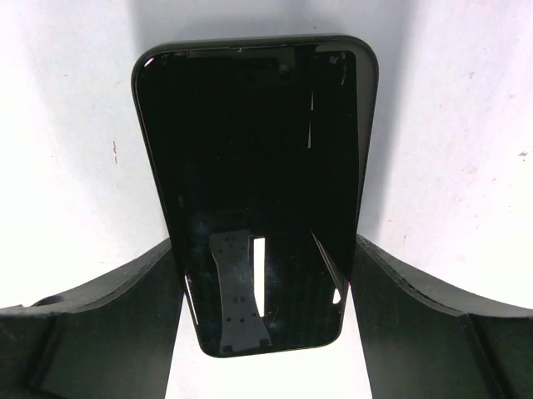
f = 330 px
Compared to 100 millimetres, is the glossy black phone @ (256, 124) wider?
No.

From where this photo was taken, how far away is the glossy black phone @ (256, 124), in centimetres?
Approx. 10.5 centimetres.

